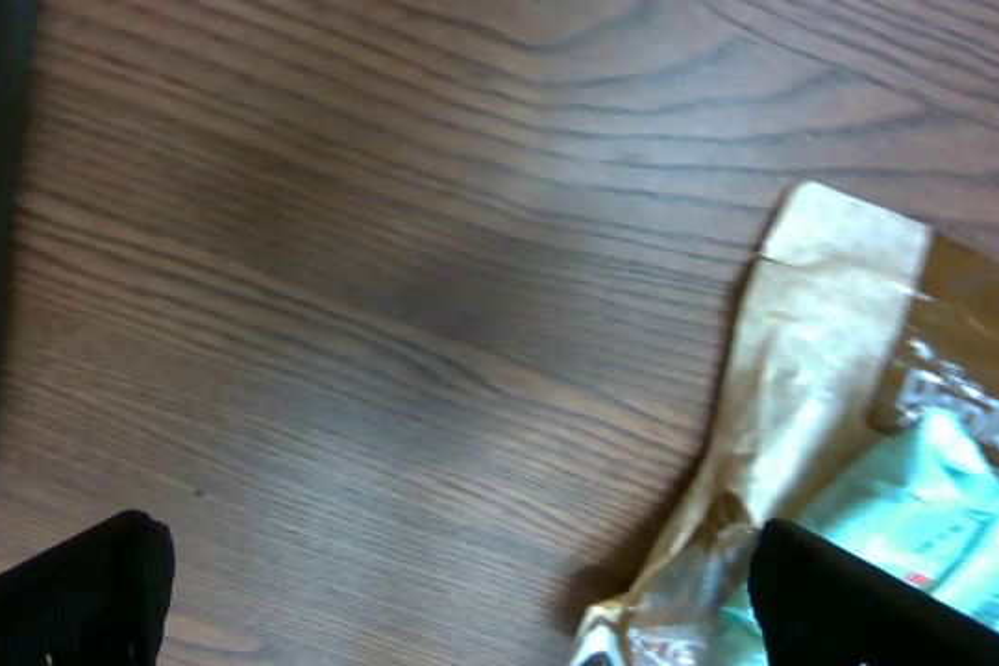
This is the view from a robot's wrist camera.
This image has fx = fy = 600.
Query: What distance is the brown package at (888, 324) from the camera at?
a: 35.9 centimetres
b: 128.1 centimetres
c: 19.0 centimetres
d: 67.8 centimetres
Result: c
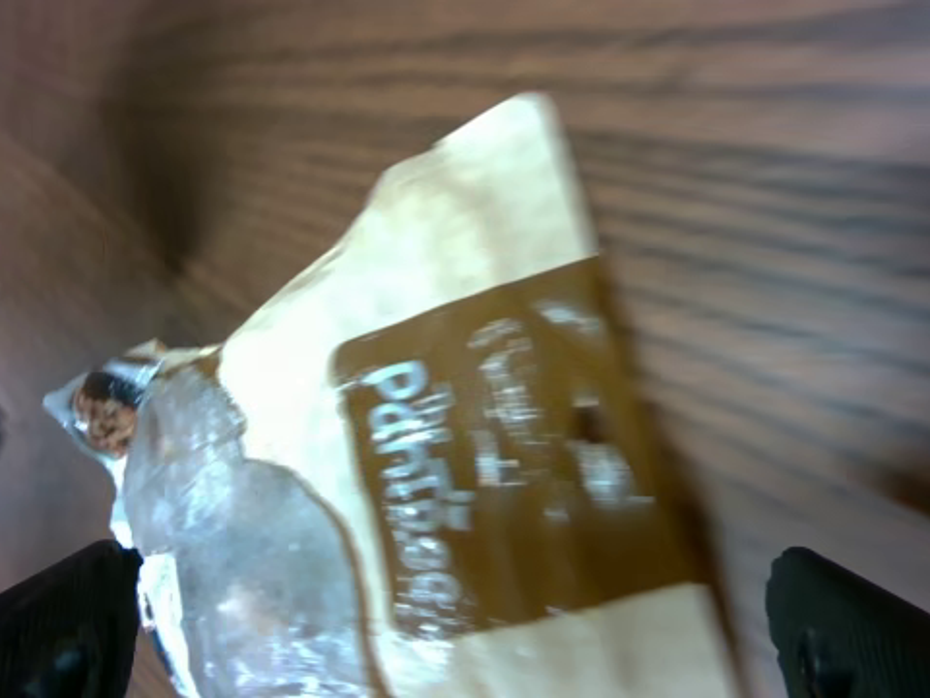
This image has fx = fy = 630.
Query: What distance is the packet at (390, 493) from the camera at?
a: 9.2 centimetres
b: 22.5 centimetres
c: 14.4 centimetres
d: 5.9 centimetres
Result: c
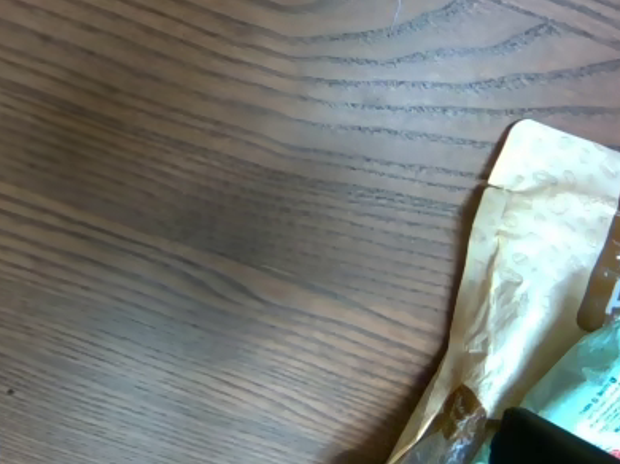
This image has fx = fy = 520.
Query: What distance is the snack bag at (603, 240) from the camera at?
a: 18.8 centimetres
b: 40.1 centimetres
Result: a
